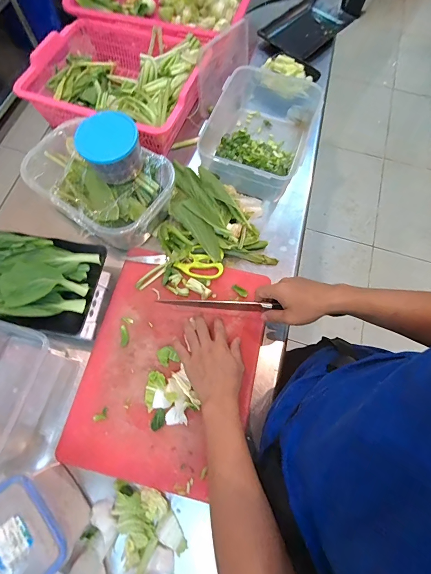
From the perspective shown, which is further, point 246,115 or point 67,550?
point 246,115

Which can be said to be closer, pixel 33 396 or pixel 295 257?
pixel 33 396

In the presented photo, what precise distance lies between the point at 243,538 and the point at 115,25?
1051 millimetres

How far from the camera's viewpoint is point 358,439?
30.5 cm

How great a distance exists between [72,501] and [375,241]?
161.5cm

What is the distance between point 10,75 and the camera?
1.676 m

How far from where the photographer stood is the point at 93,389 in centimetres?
54.5

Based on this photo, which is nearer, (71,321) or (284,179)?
(71,321)

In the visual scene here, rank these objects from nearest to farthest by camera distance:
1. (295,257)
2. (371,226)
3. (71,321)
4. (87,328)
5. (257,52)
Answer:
(71,321), (87,328), (295,257), (257,52), (371,226)

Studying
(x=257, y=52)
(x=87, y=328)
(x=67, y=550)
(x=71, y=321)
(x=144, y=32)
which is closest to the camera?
(x=67, y=550)

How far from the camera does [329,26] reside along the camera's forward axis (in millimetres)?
871

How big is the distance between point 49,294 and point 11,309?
60 millimetres

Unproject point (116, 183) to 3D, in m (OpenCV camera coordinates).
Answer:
(-0.196, -0.207, 0.595)

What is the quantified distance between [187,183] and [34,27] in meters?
1.821

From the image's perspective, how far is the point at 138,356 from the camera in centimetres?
56.9

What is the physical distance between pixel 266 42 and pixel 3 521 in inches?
45.28

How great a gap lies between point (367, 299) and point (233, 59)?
659mm

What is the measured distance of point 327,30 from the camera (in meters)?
0.867

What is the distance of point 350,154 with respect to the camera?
5.655 feet

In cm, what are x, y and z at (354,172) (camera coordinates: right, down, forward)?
(77.4, -64.4, 170.1)

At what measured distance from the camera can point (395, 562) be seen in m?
0.209

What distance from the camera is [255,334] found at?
585mm

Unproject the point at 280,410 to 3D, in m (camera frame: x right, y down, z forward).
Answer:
(0.099, 0.187, 0.484)
